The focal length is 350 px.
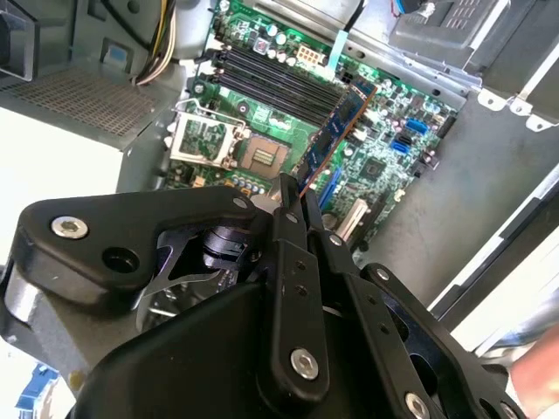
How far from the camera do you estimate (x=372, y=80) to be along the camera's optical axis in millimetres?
317

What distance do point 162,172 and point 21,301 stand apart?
1.018 feet

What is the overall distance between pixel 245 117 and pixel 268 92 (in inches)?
1.30

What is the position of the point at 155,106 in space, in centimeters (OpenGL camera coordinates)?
(-9.8, 8.2, -27.5)

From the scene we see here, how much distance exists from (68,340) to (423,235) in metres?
0.323

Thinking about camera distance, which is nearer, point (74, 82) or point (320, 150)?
point (320, 150)

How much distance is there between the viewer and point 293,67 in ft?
1.004

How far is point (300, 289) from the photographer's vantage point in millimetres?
85

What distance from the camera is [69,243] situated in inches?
2.62

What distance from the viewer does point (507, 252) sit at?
226 mm

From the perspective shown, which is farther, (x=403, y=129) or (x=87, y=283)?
(x=403, y=129)

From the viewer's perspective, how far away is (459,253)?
0.280m

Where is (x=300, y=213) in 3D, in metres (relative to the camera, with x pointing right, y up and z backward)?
(0.008, -0.002, -0.132)

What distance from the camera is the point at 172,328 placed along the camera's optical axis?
6.5cm

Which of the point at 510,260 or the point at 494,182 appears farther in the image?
the point at 494,182

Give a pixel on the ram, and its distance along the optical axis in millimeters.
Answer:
(336, 132), 144 millimeters

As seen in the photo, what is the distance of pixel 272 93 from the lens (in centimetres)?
31.5

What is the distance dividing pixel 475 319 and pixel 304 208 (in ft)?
0.621
